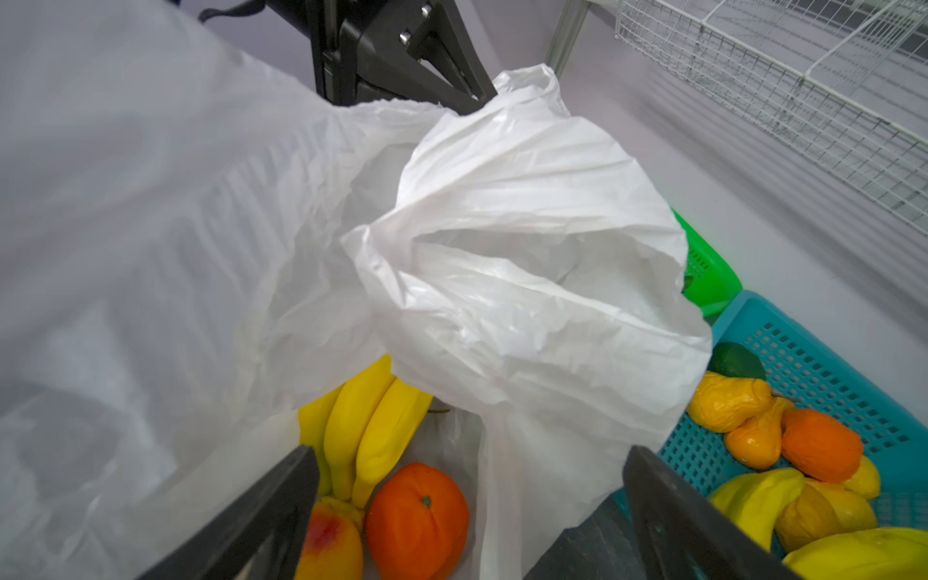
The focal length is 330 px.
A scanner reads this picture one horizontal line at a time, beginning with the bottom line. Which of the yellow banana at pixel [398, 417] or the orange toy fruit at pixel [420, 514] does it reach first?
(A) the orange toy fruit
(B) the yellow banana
(A) the orange toy fruit

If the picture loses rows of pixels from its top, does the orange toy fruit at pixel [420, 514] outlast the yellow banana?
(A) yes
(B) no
(A) yes

